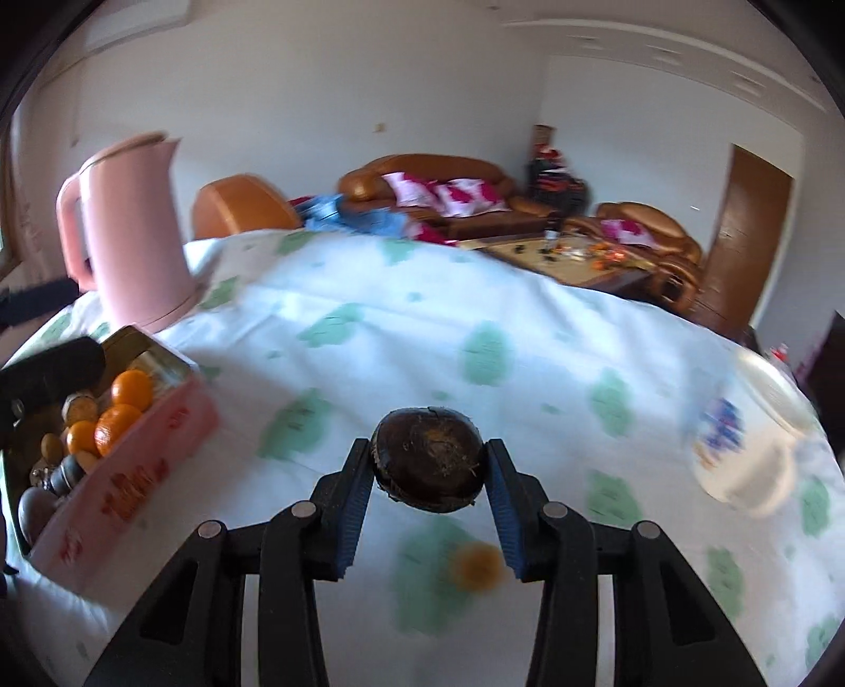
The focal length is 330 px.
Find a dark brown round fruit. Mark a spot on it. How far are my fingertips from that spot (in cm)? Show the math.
Where the fingertips would meet: pixel (429, 453), depth: about 12.9 cm
Dark brown round fruit: pixel (429, 461), depth: about 10.3 cm
Ahead = object depth - fingertip depth = 10.3 - 12.9 = -2.6 cm
Right of the fingertips: about 0.0 cm
Down from the fingertips: about -0.5 cm
Total distance = sqrt(ahead^2 + right^2 + down^2) = sqrt((-2.6)^2 + 0.0^2 + (-0.5)^2) = 2.6 cm
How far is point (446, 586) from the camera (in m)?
0.133
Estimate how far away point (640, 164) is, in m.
2.655
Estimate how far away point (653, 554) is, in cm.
5.3
